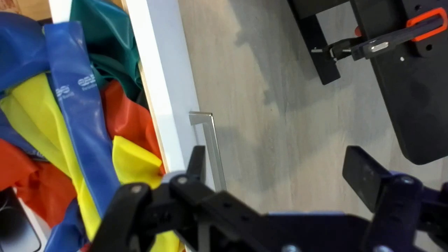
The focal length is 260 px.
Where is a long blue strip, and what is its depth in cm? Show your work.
Pixel: (75, 88)
Opposite edges: (65, 123), (103, 113)
Span in the image = √((103 − 65)² + (123 − 113)²) = 39 px
Actual span ≈ 4.4 cm
Depth = focal length × actual span ÷ span in the image = 260 × 4.4 ÷ 39 = 29.3 cm
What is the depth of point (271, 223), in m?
0.079
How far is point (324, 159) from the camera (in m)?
1.196
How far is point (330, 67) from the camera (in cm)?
99.2
